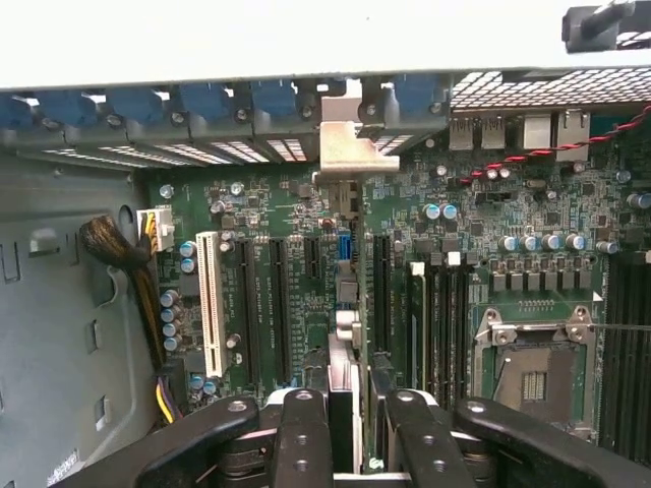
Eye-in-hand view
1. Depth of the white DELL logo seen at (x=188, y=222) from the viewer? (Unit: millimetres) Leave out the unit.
Not in the image.
2. I need to know if the CPU socket is closer than 400mm to the camera. True or false?
True.
3. At which pixel can you see the green motherboard, and how far away, in millimetres?
(x=448, y=265), 227mm
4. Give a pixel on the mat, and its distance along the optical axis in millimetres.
Not found.
